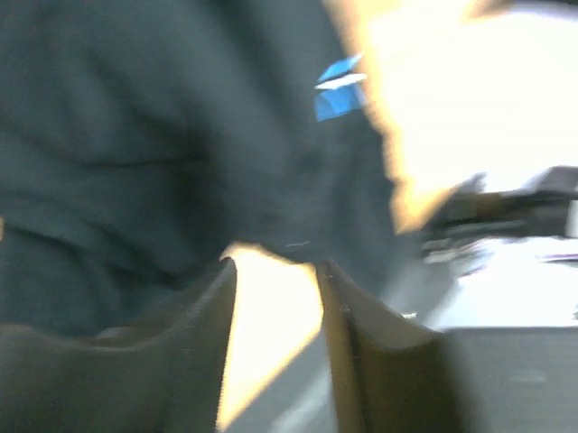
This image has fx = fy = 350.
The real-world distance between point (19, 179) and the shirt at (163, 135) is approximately 3.0 inches.
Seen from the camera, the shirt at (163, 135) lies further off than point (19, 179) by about 1.3 inches.
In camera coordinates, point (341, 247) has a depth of 14.0 inches.
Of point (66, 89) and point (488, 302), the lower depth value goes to point (66, 89).
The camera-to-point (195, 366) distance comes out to 4.7 inches.
